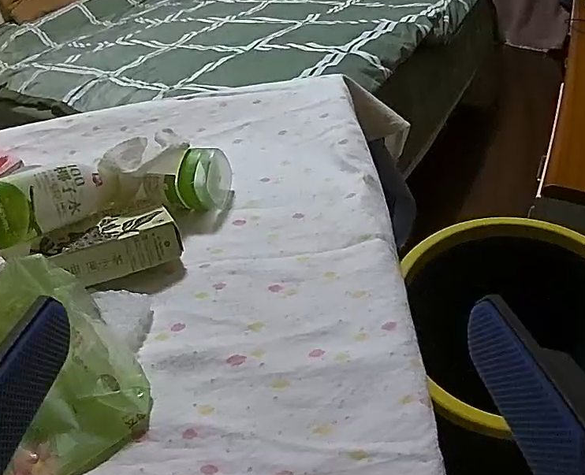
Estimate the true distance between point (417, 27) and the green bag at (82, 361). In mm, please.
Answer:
1314 mm
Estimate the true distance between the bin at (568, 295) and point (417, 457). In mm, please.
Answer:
287 mm
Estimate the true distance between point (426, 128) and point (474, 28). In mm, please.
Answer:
663 mm
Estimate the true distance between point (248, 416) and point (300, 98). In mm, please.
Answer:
399 mm
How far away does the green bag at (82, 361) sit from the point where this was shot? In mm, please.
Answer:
262 mm
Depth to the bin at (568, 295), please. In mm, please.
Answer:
430 mm
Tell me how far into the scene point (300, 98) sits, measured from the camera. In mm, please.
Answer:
564 mm
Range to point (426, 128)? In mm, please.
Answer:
1467 mm
